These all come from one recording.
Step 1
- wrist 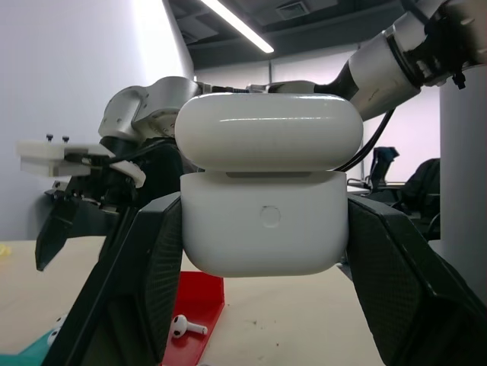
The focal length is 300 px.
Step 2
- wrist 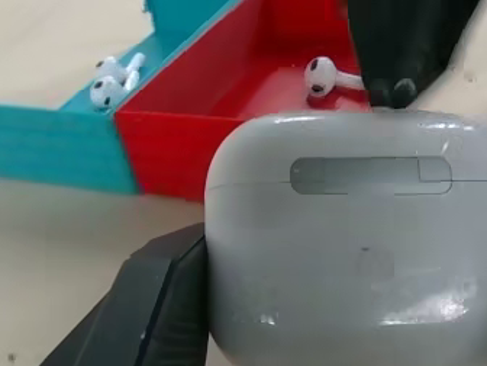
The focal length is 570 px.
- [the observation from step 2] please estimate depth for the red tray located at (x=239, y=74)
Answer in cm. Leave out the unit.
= 34.2
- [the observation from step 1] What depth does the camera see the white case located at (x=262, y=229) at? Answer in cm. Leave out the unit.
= 8.3
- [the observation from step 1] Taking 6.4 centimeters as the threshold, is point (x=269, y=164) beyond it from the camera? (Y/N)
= Y
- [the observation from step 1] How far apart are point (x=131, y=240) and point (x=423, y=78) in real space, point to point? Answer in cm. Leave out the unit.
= 30.5
